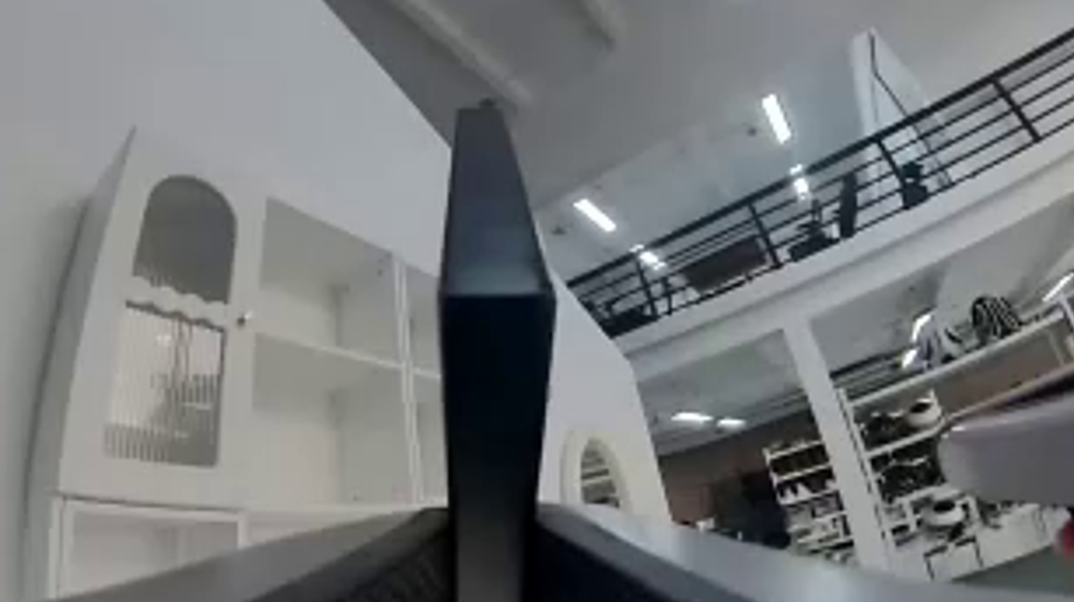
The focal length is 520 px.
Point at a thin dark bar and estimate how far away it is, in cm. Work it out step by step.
Location: (491, 383)
Endpoints: (446, 409), (547, 409)
Size in pixels = 547 - 446 = 101 px
Physical size ≈ 1.7 cm
Depth = focal length · physical size / size in pixels = 520 · 1.7 / 101 = 8.8 cm
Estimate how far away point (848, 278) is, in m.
3.876
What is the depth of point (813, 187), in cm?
472.0
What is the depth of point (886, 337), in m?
4.290
